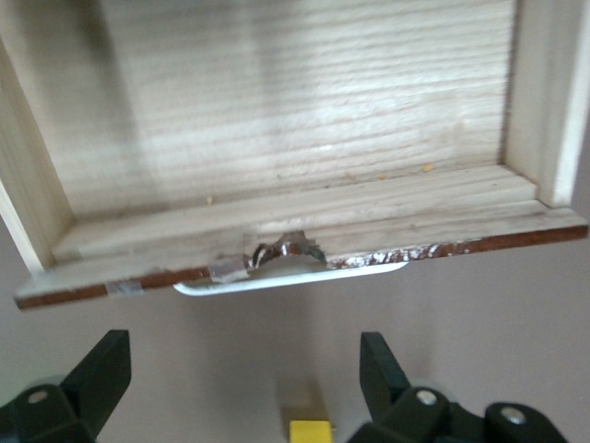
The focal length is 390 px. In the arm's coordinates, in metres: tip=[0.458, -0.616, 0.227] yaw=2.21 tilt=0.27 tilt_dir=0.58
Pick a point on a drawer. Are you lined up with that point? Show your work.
Drawer: pixel (277, 89)
Going straight down, the gripper lands at: (252, 277)
Error right in the picture ≈ 0.016 m
Error up in the picture ≈ 0.098 m
Picture right, in the arm's axes = (cos(yaw), sin(yaw)) = (cos(2.21), sin(2.21)) = (-0.597, 0.803)
Picture up, in the arm's axes = (-sin(yaw), cos(yaw)) = (-0.803, -0.597)
Move = error right * picture right + error up * picture up = 0.016 * (-0.597, 0.803) + 0.098 * (-0.803, -0.597) = (-0.088, -0.046) m
Goal = tip + move = (0.458, -0.616) + (-0.088, -0.046) = (0.370, -0.662) m
Distance to move = sqrt((-0.088)^2 + (-0.046)^2) = 0.099 m
Lined up (within 0.02 m)? 0.099 >= 0.02, so no
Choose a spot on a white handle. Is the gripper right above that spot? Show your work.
White handle: pixel (288, 277)
Going straight down, the gripper lands at: (252, 277)
Error right in the picture ≈ 0.022 m
Error up in the picture ≈ -0.019 m
Picture right, in the arm's axes = (cos(yaw), sin(yaw)) = (cos(2.21), sin(2.21)) = (-0.597, 0.803)
Picture up, in the arm's axes = (-sin(yaw), cos(yaw)) = (-0.803, -0.597)
Move = error right * picture right + error up * picture up = 0.022 * (-0.597, 0.803) + (-0.019) * (-0.803, -0.597) = (0.002, 0.029) m
Goal = tip + move = (0.458, -0.616) + (0.002, 0.029) = (0.460, -0.587) m
Distance to move = sqrt(0.002^2 + 0.029^2) = 0.029 m
Lined up (within 0.02 m)? 0.029 >= 0.02, so no
